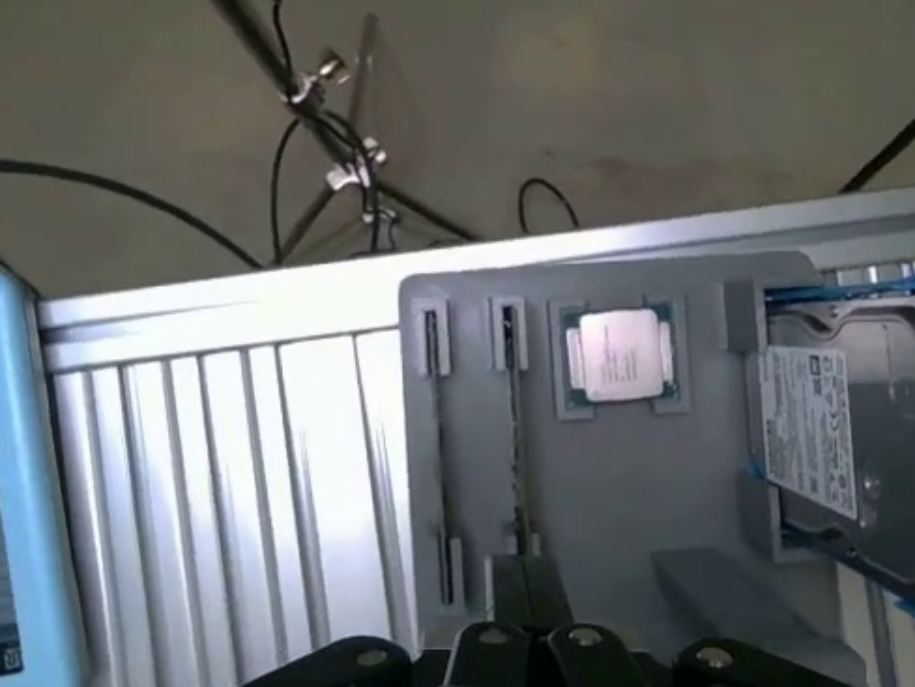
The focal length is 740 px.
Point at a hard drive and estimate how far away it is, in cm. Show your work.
Position in the image: (908, 491)
Edge pixels: (874, 298), (904, 598)
Size in the image = √((904 − 874)² + (598 − 298)²) = 301 px
Real size ≈ 10.0 cm
Depth = focal length × real size ÷ size in the image = 740 × 10.0 ÷ 301 = 24.6 cm
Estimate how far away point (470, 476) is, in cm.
35.9
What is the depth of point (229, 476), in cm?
36.9
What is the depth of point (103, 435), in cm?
36.7
